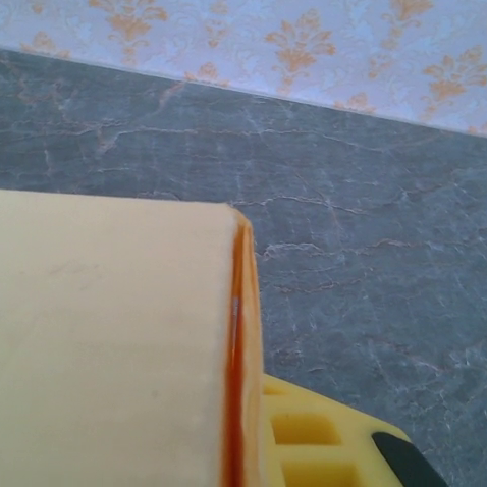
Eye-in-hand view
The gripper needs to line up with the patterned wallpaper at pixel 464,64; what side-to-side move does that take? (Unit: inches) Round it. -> The lateral offset of the patterned wallpaper at pixel 464,64 from the gripper fingertips is 8 in to the right.
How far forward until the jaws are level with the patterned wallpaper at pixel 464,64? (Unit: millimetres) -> Depth-wise, along the approach, the patterned wallpaper at pixel 464,64 lies in front of the fingers by 303 mm.
